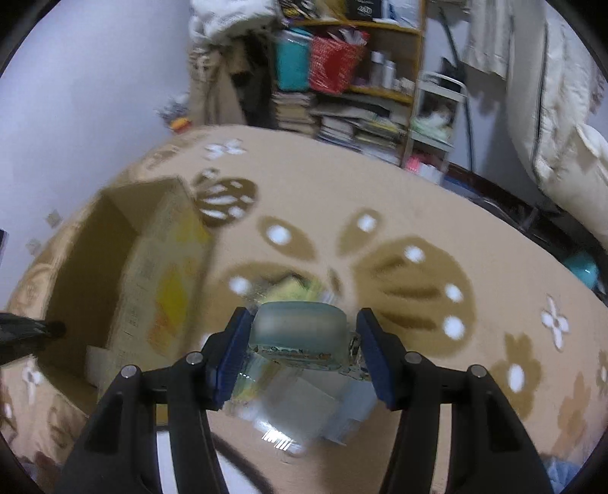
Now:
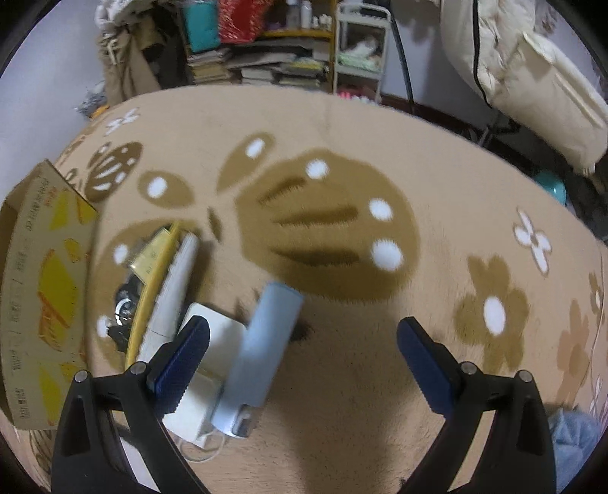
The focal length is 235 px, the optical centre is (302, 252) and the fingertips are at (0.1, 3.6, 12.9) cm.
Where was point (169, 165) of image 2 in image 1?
[290, 217]
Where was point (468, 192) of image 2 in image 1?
[514, 282]
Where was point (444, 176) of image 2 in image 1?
[499, 268]
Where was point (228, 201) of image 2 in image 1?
[347, 267]
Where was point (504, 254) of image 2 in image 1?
[530, 333]
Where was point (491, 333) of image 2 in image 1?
[512, 390]
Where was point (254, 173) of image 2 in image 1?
[368, 247]
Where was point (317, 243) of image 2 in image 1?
[410, 312]
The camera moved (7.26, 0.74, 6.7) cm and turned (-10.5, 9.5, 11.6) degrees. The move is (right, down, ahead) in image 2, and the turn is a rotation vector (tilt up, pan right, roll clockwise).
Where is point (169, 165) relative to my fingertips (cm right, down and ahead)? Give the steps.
In image 1: (290, 217)
Lens distortion: too large to triangulate
Depth by eye ~ 23.0 cm
Right of the camera ~ -15.7 cm
Down from the camera ~ -10.2 cm
From the fingertips = (right, down, depth) - fingertips = (-15.7, -10.2, 23.0) - (0.1, 3.6, 12.9) = (-15.8, -13.8, 10.1) cm
Would the fingertips close on that exact spot? no
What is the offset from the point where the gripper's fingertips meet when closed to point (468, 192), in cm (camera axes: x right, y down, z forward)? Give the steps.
In image 1: (514, 282)
Lens distortion: too large to triangulate
Depth by eye ~ 21.7 cm
Right of the camera ~ 19.3 cm
Down from the camera ~ -7.0 cm
From the fingertips = (right, down, depth) - fingertips = (19.3, -7.0, 21.7) - (0.1, 3.6, 12.9) = (19.2, -10.6, 8.8) cm
Would the fingertips close on that exact spot? no
